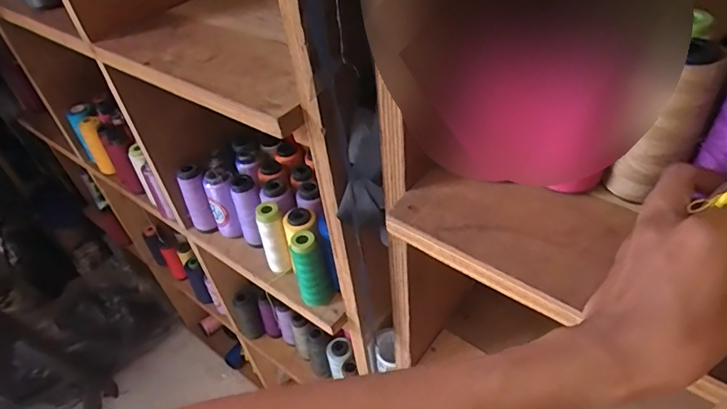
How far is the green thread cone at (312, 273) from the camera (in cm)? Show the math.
Edges: (297, 232), (321, 306)
Real size ≈ 10.1 cm
Size in pixels = √((321 − 297)² + (306 − 232)²) = 78 px
Focal length ≈ 470 px
Distance from the camera = focal length × real size ÷ size in pixels = 470 × 10.1 ÷ 78 = 60.9 cm
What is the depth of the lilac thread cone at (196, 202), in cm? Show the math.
Edges: (185, 164), (208, 233)
Real size ≈ 11.0 cm
Size in pixels = √((208 − 185)² + (233 − 164)²) = 73 px
Distance from the camera = focal length × real size ÷ size in pixels = 470 × 11.0 ÷ 73 = 70.8 cm
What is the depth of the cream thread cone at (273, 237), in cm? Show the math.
Edges: (265, 201), (279, 274)
Real size ≈ 10.3 cm
Size in pixels = √((279 − 265)² + (274 − 201)²) = 74 px
Distance from the camera = focal length × real size ÷ size in pixels = 470 × 10.3 ÷ 74 = 65.4 cm
